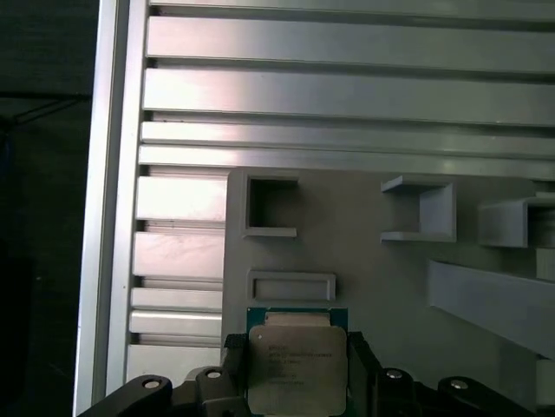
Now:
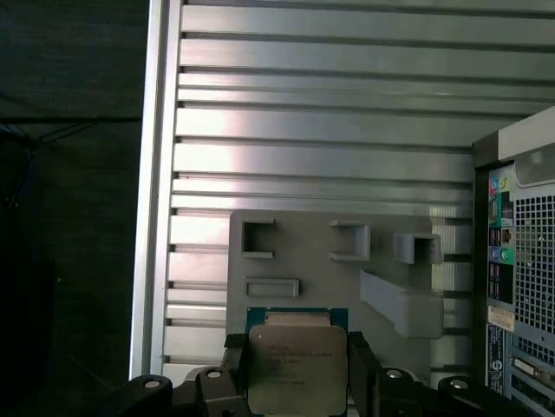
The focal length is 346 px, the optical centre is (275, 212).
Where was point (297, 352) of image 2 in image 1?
moved
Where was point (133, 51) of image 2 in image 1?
hidden
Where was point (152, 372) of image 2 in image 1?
hidden
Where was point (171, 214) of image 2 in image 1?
[139, 174]
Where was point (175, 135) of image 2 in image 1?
[146, 57]
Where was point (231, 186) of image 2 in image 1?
[230, 132]
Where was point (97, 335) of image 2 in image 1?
hidden
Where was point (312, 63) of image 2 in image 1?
out of view
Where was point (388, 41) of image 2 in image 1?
out of view
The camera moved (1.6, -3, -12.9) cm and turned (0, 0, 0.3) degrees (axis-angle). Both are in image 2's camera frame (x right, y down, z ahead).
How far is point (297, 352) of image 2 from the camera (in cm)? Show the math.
Same point in image 1: it moved, so can't triangulate
Depth by eye ≈ 14.9 cm
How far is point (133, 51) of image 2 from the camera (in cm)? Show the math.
Same point in image 1: hidden, so can't triangulate
Depth by eye ≈ 128.0 cm
